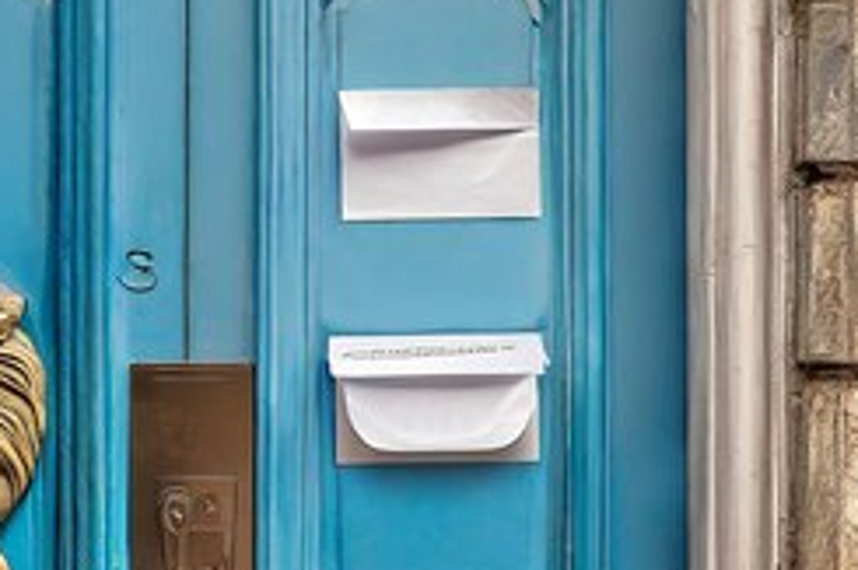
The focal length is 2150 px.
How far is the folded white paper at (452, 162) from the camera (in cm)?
275.2
